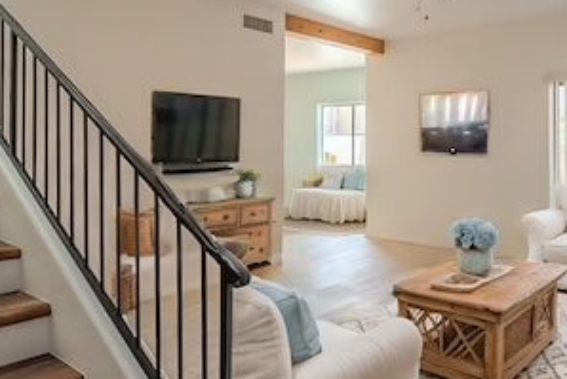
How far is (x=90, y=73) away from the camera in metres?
4.24

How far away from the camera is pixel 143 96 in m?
4.63

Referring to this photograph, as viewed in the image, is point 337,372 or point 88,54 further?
point 88,54

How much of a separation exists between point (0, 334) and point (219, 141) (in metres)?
3.55

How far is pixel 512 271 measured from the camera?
3.72 metres

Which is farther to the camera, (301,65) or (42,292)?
(301,65)

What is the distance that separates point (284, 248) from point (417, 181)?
6.57ft

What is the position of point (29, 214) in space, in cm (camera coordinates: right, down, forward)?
(-104, 10, 211)

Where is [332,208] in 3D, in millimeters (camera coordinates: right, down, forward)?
(776, 288, 9047)

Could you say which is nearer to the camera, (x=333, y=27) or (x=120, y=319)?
(x=120, y=319)

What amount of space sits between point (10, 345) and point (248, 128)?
396 centimetres

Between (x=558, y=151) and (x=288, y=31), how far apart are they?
334cm

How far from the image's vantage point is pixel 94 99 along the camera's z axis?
167 inches

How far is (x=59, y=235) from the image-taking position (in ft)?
6.63

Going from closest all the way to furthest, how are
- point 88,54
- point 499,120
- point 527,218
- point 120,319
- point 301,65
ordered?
point 120,319 → point 88,54 → point 527,218 → point 499,120 → point 301,65

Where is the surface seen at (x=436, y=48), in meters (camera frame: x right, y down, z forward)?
(1.95, -1.84, 6.94)

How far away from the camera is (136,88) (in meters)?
4.57

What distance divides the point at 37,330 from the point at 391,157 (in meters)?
6.03

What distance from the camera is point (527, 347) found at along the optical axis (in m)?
3.40

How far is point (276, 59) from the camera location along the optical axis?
230 inches

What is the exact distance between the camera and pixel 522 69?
6327mm

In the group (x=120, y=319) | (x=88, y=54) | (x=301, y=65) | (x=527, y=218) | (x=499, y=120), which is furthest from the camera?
(x=301, y=65)

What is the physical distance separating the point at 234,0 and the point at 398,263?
10.9 feet
